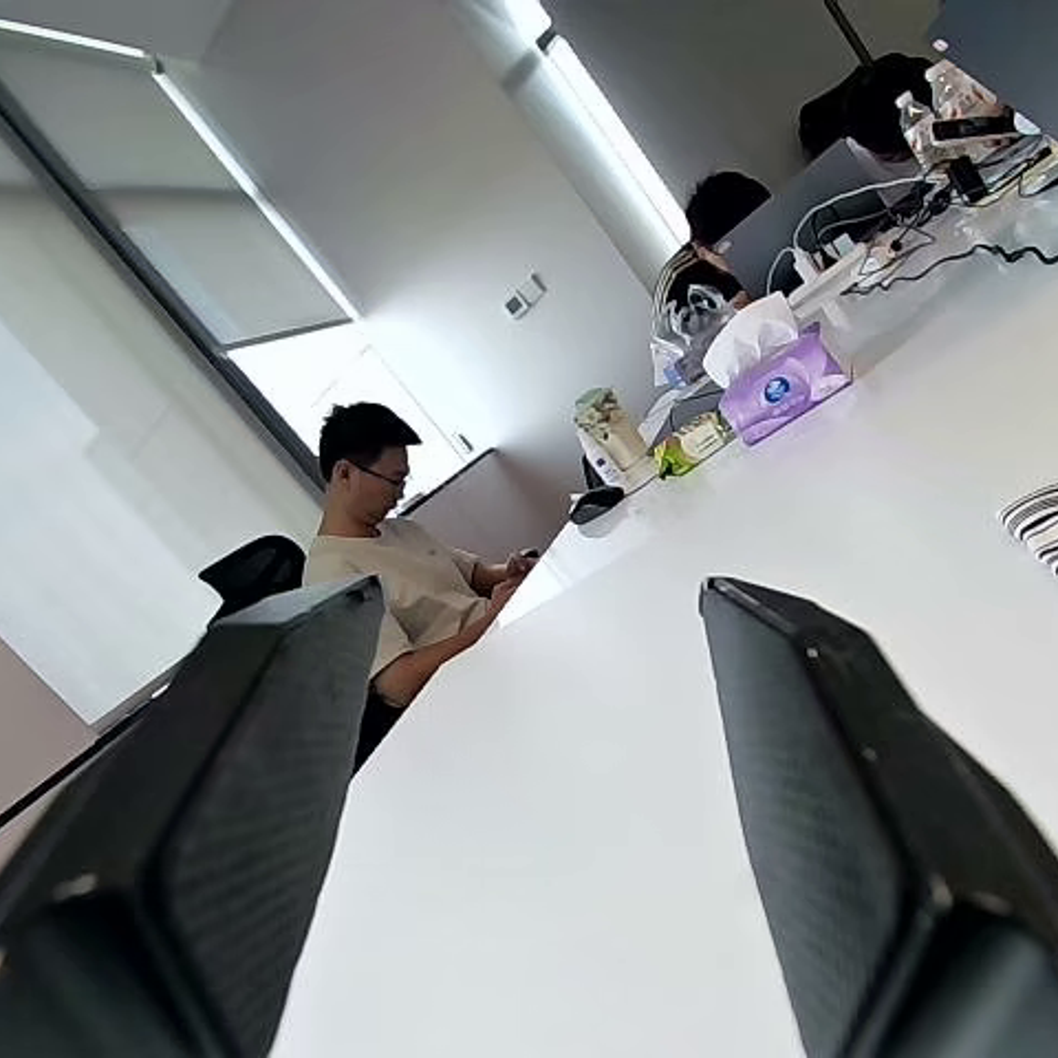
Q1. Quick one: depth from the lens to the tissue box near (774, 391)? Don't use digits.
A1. twenty-eight inches

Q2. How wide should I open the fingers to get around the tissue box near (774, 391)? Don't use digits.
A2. three inches

